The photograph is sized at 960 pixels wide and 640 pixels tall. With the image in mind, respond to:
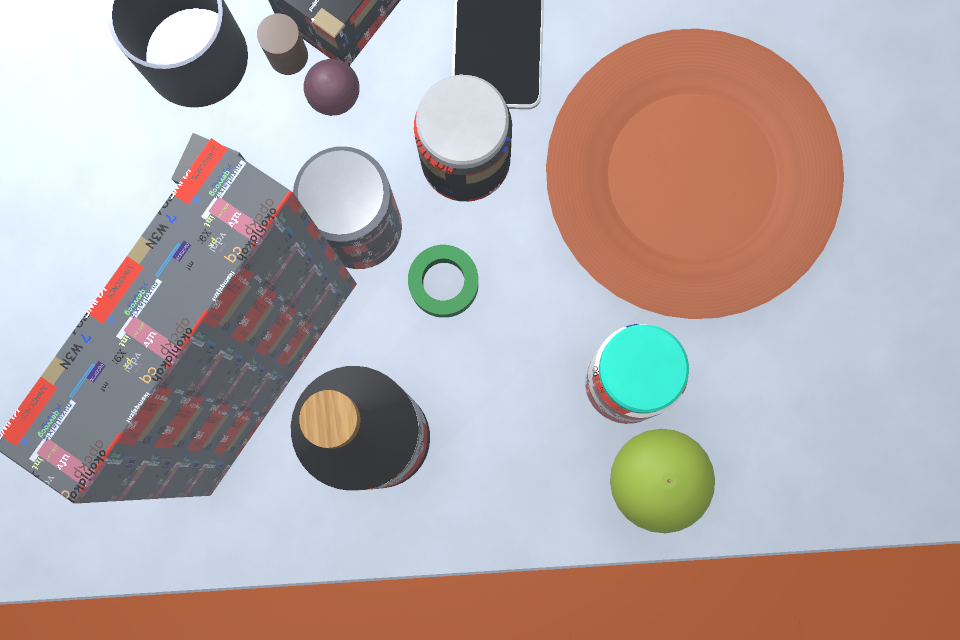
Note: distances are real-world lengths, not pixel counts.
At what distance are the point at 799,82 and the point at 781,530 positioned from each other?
342mm

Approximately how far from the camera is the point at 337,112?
95.8 cm

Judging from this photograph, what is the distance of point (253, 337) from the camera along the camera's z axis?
2.523 feet

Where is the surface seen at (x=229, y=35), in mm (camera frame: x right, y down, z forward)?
(-184, -209, 923)

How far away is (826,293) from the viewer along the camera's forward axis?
96.1 cm

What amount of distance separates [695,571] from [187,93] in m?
0.975

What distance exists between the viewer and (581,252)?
952 mm

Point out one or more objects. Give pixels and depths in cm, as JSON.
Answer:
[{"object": "ball", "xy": [331, 87], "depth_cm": 94.3}, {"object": "can", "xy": [350, 205], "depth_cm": 84.9}]

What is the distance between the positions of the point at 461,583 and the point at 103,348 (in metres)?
1.046

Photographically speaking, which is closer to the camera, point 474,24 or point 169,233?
point 169,233

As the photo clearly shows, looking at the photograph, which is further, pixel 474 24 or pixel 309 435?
pixel 474 24

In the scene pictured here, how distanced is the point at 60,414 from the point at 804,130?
1.959 feet

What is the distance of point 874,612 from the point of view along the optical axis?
1.615 metres

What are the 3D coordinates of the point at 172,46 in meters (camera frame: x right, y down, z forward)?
(-0.241, -0.215, 0.987)

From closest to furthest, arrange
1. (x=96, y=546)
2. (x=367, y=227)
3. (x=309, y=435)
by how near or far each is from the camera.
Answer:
(x=309, y=435) < (x=367, y=227) < (x=96, y=546)

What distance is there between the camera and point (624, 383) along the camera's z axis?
2.741ft

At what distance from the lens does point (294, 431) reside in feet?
2.488

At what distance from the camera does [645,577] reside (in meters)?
1.624
